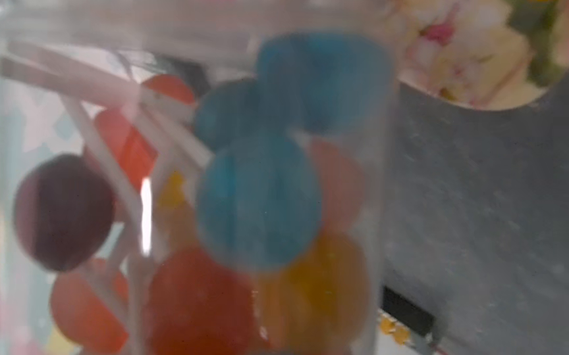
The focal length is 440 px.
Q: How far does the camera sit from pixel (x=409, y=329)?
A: 42.0 centimetres
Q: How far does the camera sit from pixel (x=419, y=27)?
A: 15.6 centimetres
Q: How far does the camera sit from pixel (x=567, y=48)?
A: 11.9 centimetres
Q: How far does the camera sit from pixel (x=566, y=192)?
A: 19.2 centimetres
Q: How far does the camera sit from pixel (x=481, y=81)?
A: 15.0 centimetres
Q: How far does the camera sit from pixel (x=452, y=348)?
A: 44.7 centimetres
